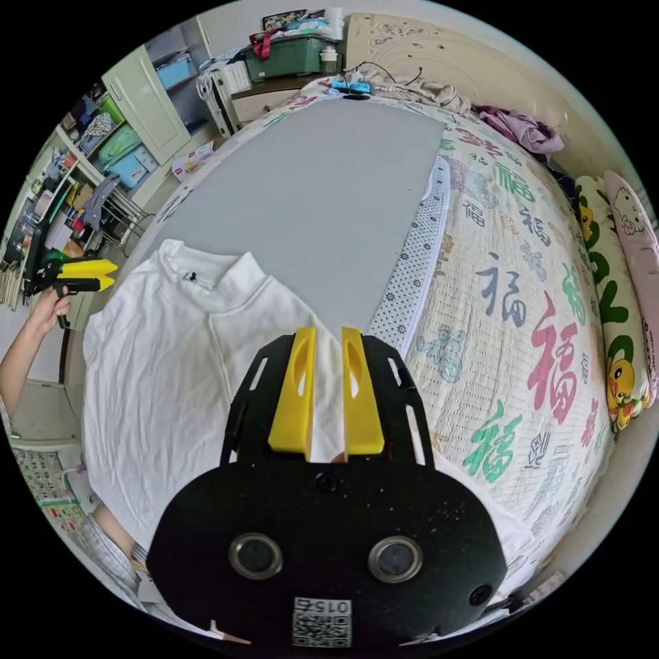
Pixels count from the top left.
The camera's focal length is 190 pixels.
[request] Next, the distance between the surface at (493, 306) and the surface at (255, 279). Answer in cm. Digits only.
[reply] 32.0
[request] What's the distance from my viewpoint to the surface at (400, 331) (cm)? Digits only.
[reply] 20.9
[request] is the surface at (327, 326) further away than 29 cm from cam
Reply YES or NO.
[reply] NO
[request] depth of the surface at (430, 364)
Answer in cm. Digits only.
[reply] 20.3
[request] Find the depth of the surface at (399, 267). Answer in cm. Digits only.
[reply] 22.3
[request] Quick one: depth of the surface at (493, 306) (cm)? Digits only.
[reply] 21.1
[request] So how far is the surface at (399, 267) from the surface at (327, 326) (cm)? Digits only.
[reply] 11.7
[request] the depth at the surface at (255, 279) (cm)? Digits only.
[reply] 21.7
